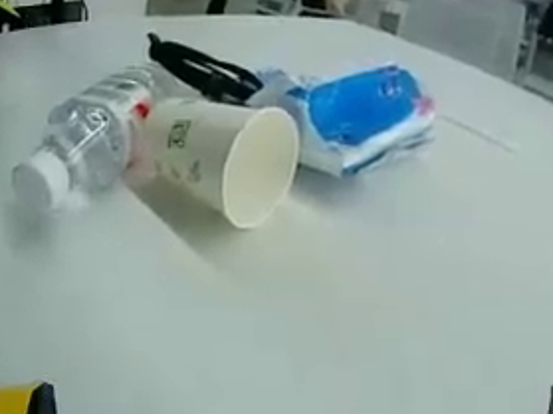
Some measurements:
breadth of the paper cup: 59 mm
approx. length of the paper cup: 95 mm
